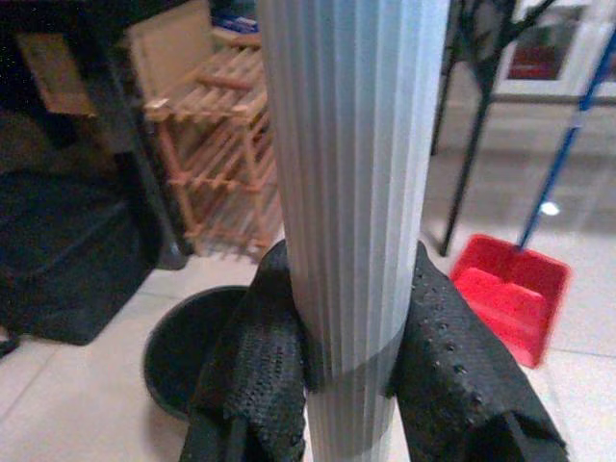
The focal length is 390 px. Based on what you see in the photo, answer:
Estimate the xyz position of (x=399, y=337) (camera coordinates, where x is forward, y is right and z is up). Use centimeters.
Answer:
(6.9, 1.7, -1.9)

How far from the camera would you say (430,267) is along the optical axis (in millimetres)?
74

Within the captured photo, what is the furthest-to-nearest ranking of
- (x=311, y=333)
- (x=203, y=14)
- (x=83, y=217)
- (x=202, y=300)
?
(x=203, y=14) → (x=83, y=217) → (x=202, y=300) → (x=311, y=333)

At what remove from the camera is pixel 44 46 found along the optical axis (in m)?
0.818

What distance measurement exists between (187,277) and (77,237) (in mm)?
307

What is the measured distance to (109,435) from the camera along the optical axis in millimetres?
768

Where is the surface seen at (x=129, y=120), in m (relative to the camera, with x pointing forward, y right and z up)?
(0.831, -0.380, 0.234)

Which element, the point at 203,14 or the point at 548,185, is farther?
the point at 203,14

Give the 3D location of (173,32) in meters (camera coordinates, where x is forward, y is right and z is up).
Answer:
(0.993, -0.340, 0.510)

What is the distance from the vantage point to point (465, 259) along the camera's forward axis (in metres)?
1.011

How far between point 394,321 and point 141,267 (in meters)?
1.067

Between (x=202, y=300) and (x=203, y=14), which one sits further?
(x=203, y=14)

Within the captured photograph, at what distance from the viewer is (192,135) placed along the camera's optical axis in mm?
1009

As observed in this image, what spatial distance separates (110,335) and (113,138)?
469mm

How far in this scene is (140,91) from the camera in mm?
849

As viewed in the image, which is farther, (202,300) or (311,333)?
(202,300)

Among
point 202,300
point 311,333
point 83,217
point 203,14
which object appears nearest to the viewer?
point 311,333

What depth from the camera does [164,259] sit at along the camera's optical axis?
107.6 centimetres

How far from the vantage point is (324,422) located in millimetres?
86

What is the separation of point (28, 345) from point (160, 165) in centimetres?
53.5

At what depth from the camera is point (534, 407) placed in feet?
0.175

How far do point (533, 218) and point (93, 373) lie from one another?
1.043 metres

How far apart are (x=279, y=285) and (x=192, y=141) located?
1013 mm
